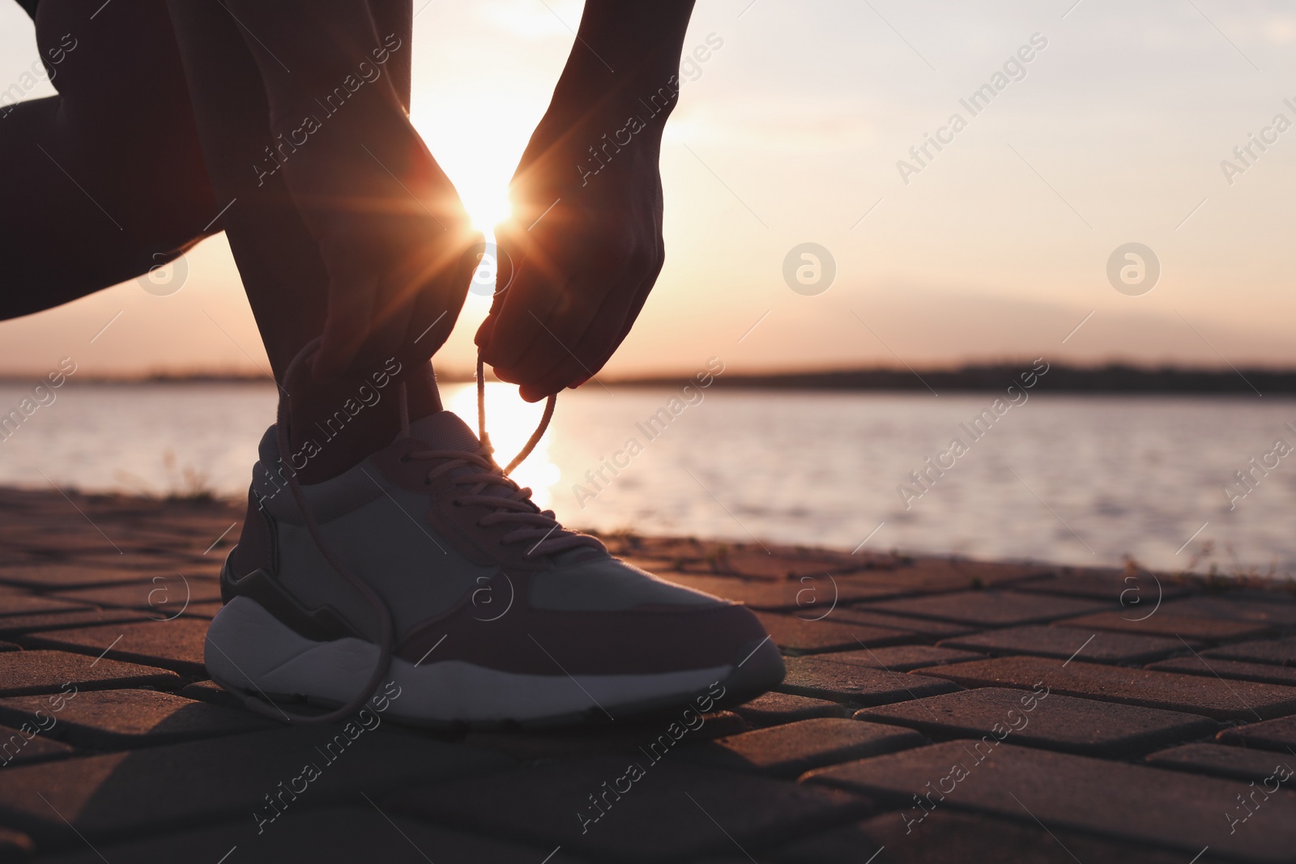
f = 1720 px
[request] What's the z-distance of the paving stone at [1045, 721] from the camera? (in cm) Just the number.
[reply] 80.4
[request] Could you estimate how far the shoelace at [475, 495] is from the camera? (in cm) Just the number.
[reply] 82.8
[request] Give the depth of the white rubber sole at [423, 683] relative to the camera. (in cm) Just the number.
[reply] 78.6
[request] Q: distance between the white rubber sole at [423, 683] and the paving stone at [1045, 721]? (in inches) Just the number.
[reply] 11.4
